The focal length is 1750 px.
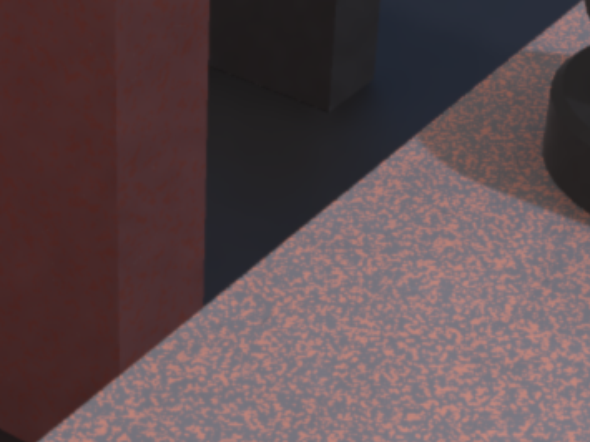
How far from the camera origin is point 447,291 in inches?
24.37

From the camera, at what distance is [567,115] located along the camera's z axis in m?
0.66

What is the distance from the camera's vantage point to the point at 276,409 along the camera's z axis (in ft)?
1.85

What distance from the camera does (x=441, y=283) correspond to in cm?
62.3

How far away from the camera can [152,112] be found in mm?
1589
